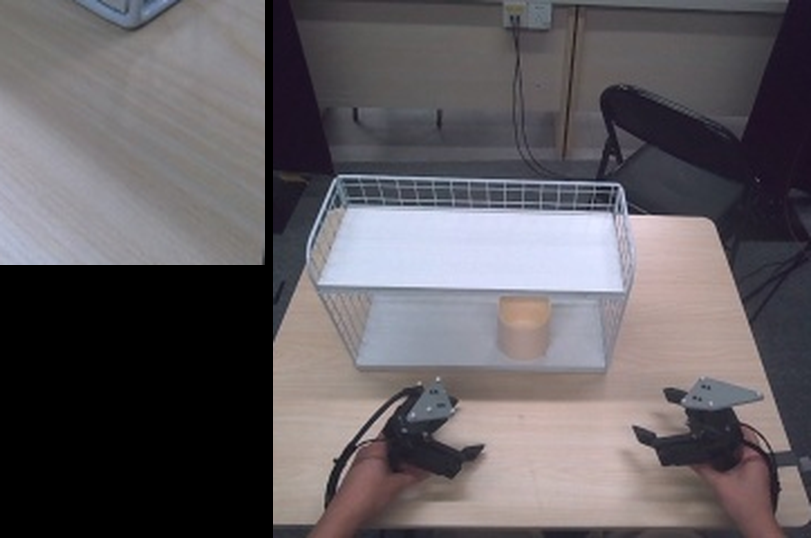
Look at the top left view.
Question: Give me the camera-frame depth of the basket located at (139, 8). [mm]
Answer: It's roughly 187 mm from the lens.

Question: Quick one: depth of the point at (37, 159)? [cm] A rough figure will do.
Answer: Somewhere near 15 cm.

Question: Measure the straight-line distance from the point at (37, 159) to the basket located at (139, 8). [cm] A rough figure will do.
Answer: They're about 7 cm apart.

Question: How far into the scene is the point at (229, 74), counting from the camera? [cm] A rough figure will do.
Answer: About 19 cm.

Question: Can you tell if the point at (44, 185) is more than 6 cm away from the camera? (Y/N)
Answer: Y

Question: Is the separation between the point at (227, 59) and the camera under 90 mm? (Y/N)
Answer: N

